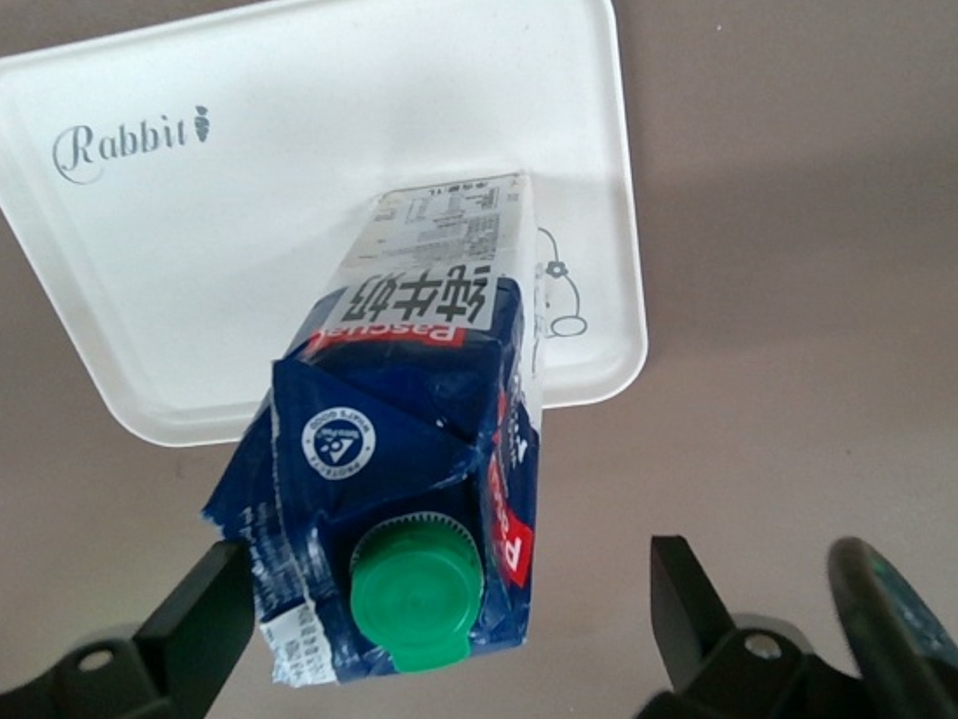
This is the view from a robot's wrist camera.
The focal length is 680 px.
the green cap physical width	3.0 centimetres
camera range to the green cap	15.3 centimetres
straight-line distance the tray at (283, 145) to the green cap at (410, 587)	23.1 centimetres
